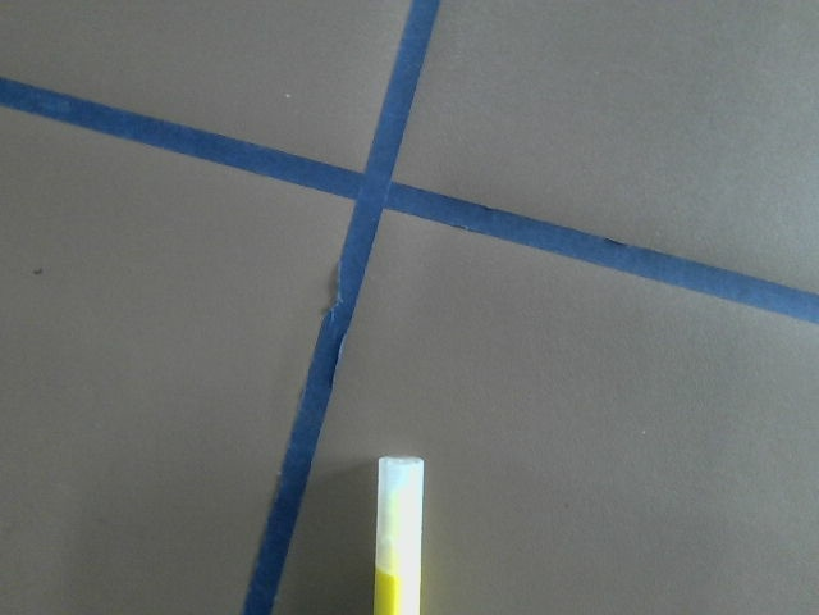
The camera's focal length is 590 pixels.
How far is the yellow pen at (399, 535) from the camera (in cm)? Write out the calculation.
Real span ≈ 1.5 cm
Endpoints: (377, 535), (420, 536)
Span in the image = √((420 - 377)² + (536 - 535)²) = 43 px
Depth = focal length × real span / span in the image = 590 × 1.5 / 43 = 20.6 cm
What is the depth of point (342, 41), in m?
0.218
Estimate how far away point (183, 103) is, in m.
0.217
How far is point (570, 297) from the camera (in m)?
0.215
